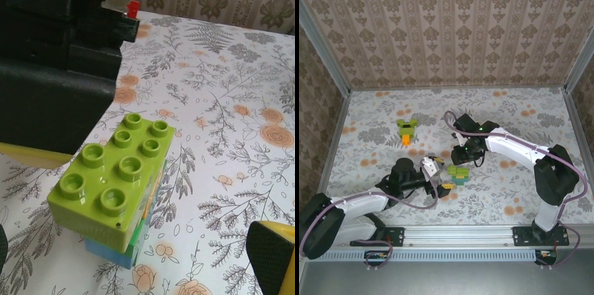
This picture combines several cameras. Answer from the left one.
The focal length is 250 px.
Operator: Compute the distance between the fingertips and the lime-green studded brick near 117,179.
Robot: 2.2 centimeters
